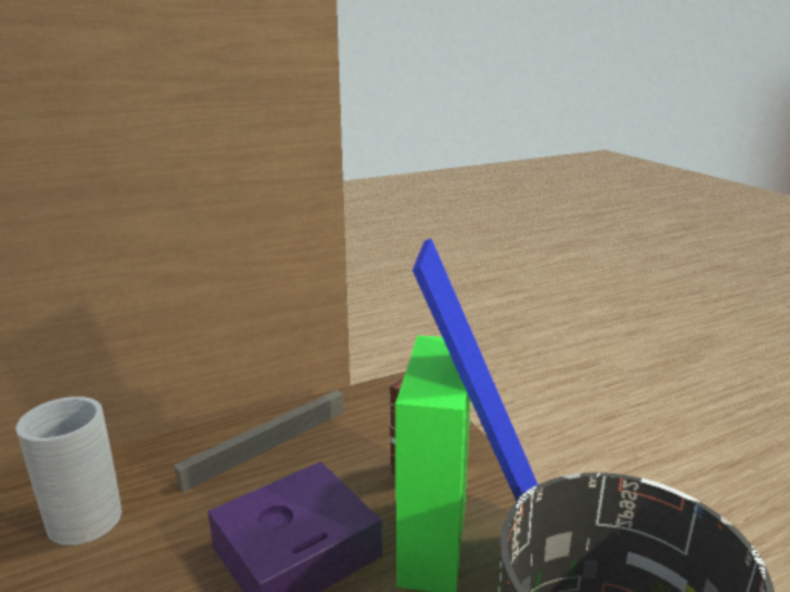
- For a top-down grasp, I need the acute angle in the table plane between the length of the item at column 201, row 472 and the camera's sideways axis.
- around 43 degrees
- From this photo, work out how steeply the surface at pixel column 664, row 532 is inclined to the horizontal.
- around 89 degrees
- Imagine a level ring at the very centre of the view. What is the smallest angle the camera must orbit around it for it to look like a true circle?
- around 66 degrees
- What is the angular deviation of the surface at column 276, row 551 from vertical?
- around 90 degrees
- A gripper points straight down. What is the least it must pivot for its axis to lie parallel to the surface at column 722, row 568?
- around 1 degree
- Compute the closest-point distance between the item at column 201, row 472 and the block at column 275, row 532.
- around 67 millimetres
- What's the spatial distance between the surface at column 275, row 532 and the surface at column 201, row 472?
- around 117 millimetres
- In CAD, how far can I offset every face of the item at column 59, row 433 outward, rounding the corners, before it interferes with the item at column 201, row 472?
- around 41 millimetres
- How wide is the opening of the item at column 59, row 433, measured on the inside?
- around 45 millimetres
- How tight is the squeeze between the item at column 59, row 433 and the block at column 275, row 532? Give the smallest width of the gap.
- around 77 millimetres
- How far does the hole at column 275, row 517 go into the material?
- around 6 millimetres
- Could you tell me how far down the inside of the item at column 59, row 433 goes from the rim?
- around 79 millimetres
